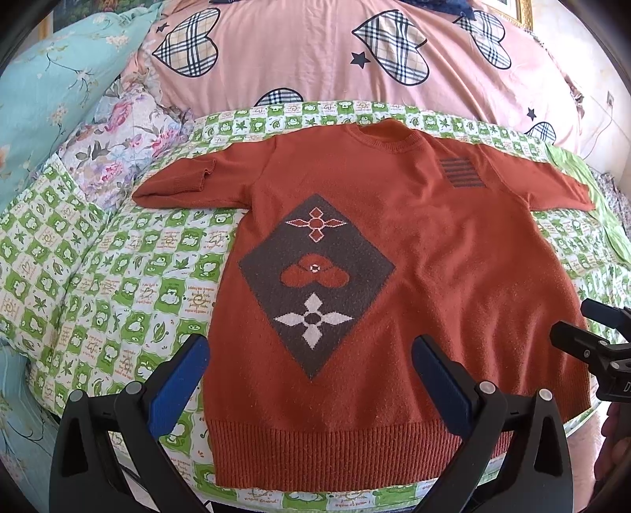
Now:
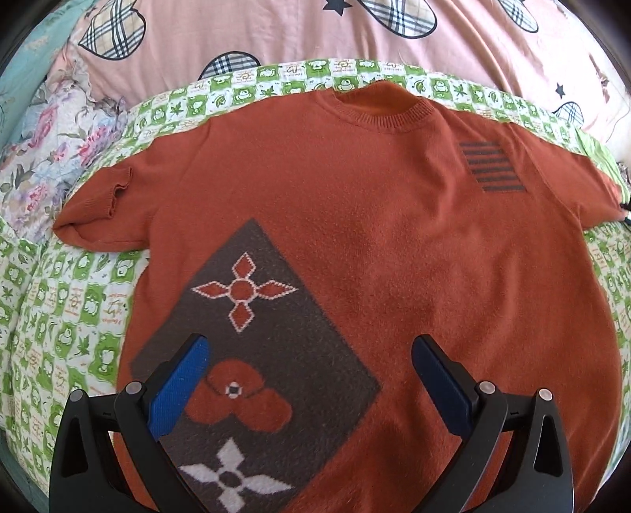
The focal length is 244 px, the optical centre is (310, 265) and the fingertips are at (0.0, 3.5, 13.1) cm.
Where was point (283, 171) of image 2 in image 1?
[331, 171]
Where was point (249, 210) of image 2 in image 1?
[313, 189]
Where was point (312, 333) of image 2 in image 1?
[356, 241]
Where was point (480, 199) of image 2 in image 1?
[451, 191]
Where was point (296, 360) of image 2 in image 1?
[349, 253]
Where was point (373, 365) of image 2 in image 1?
[390, 257]
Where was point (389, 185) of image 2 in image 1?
[393, 180]
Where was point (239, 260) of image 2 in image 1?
[313, 210]
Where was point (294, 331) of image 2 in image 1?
[347, 240]
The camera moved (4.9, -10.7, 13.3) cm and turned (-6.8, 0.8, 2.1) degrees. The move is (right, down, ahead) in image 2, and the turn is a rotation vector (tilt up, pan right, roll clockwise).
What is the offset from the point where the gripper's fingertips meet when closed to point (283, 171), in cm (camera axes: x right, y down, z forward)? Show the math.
Same point in image 1: (331, 171)
Lens distortion: too large to triangulate
Depth by eye ~ 22.0 cm
Right of the camera ~ -2.6 cm
Down from the camera ~ -8.9 cm
From the fingertips = (right, down, depth) - fingertips = (-2.6, -8.9, 22.0) - (0.0, 3.5, 13.1) = (-2.6, -12.4, 8.9) cm
Would the fingertips close on that exact spot? no
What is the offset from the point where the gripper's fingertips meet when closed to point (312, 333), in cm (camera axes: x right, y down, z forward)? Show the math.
Same point in image 1: (356, 241)
Lens distortion: small
With the camera's turn undone = (356, 241) rotated by (6.8, -0.8, -2.1) degrees = (352, 210)
Disparity in y = 210 - 333 = -123 px
Pixels from centre = 210 - 265 = -55 px
Depth = (focal length * move down - pixels from centre * move ahead) / disparity = (244 * (-10.7) - (-55) * 13.3) / (-123) = (-2610.8 - (-731.5)) / (-123) = -1879.3 / (-123) = 15.3 cm
Right of the camera = (x - centre x) * depth / focal length = (312 - 310) * 15.3 / 244 = 0.1 cm
Down from the camera = (y - centre y) * depth / focal length = (333 - 265) * 15.3 / 244 = 4.3 cm
From the fingertips = (right, down, depth) - fingertips = (0.1, 4.3, 15.3) - (0.0, 3.5, 13.1) = (0.1, 0.8, 2.2) cm
Would the fingertips close on that exact spot? no
